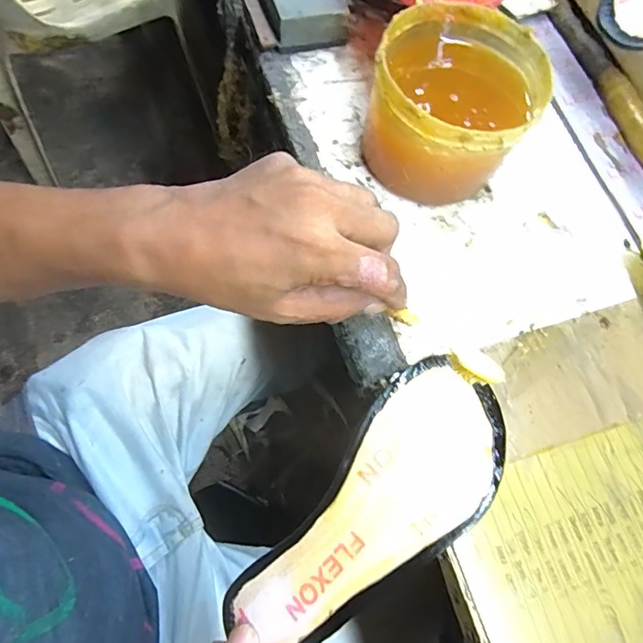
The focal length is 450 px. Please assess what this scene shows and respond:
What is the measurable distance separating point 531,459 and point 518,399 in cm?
4.0

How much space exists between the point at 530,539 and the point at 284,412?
0.735 metres

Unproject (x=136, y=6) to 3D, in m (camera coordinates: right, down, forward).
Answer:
(-0.332, -0.566, 0.832)

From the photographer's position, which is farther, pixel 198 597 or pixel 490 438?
pixel 198 597

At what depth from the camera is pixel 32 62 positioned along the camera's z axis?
1.295m

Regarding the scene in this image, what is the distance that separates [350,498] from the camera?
0.912ft

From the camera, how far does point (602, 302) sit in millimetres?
348

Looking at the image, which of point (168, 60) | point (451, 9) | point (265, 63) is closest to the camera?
point (451, 9)

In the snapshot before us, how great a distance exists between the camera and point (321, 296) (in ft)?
0.853

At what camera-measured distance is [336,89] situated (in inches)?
15.88

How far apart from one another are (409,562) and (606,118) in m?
0.414

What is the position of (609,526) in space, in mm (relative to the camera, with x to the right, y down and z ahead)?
(186, 133, 290)

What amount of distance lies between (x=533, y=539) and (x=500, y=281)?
0.594ft

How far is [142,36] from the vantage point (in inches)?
49.93

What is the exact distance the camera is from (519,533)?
0.281 meters

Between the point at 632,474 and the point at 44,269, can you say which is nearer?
the point at 44,269

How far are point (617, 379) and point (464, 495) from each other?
5.97 inches

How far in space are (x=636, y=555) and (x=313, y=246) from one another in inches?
11.12

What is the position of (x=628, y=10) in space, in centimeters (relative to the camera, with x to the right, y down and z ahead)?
(24.0, -24.3, 36.0)

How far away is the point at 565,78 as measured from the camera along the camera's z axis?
42.7 cm

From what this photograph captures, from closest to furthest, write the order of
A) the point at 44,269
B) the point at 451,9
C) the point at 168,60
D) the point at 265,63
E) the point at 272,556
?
the point at 44,269, the point at 272,556, the point at 451,9, the point at 265,63, the point at 168,60

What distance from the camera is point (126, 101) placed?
1.325m

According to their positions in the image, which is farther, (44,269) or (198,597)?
(198,597)
